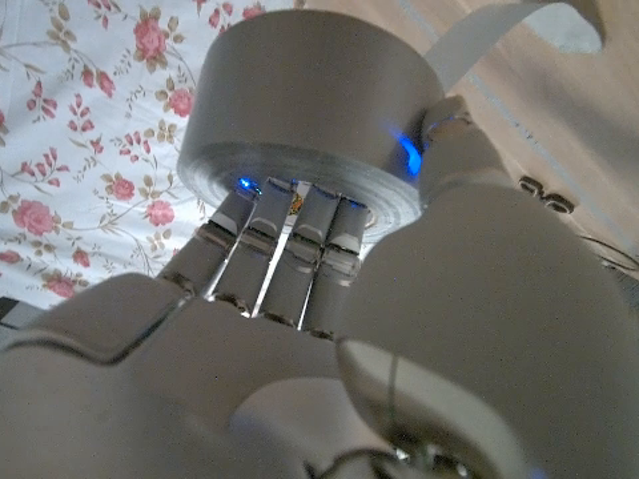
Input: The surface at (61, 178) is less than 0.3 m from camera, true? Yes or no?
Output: no
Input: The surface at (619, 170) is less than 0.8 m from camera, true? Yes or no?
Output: yes
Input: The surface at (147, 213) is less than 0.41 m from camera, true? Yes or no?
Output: no
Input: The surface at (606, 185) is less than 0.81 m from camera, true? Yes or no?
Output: yes
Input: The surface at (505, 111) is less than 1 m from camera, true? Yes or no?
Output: yes
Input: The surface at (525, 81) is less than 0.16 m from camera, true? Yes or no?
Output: no
